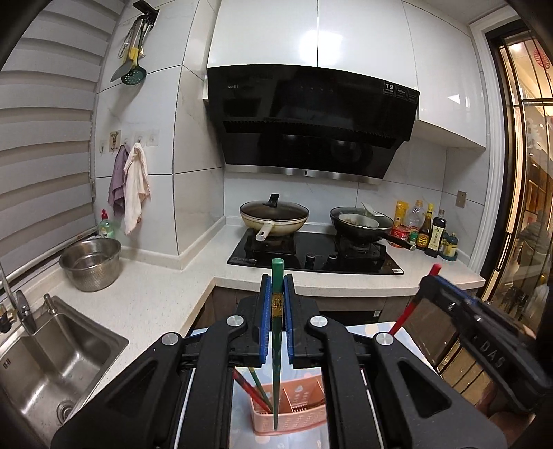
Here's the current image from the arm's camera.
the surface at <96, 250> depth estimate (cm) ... 62
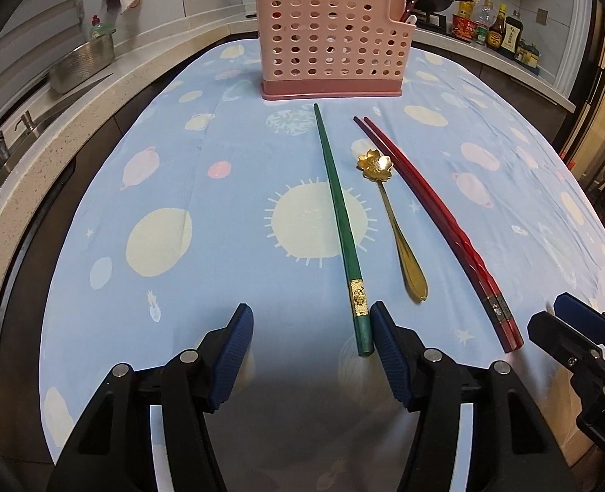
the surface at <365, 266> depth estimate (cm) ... 14
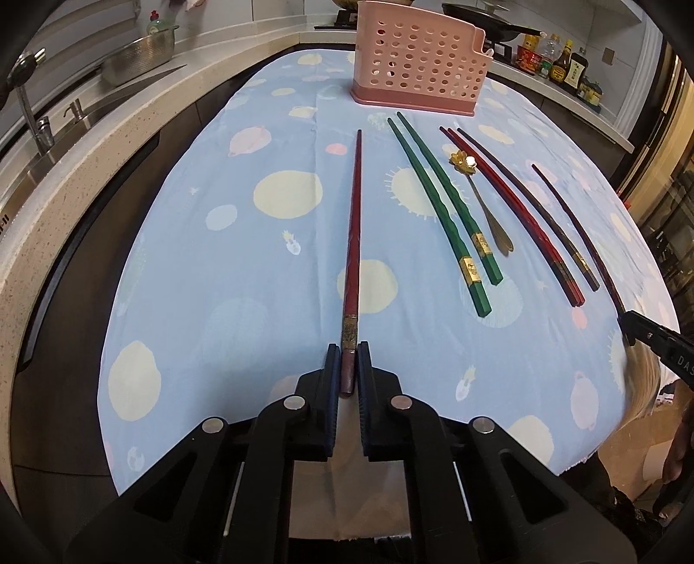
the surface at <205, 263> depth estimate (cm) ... 15
